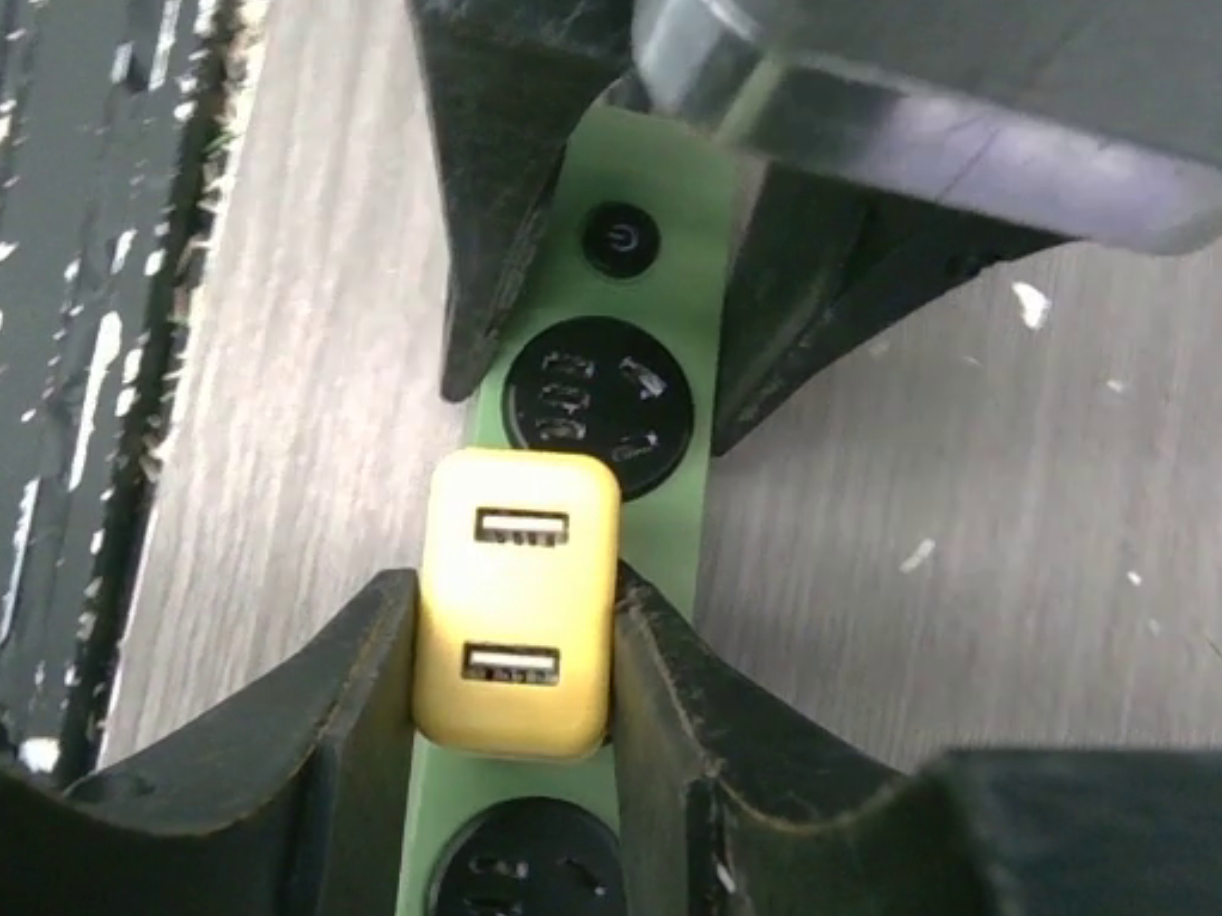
**Question:** At what distance from the camera does the yellow plug appear? I need it in metres. No need to be exact.
**Answer:** 0.13

**Question:** Width of the yellow plug greater than 0.01m?
**Answer:** yes

**Question:** Kindly provide the distance between the green power strip at (644, 163) and the yellow plug at (524, 508). I need it in metres. No need to be exact.
**Answer:** 0.09

**Question:** I'd like the real length of the yellow plug, please. I need it in metres. No need to be exact.
**Answer:** 0.04

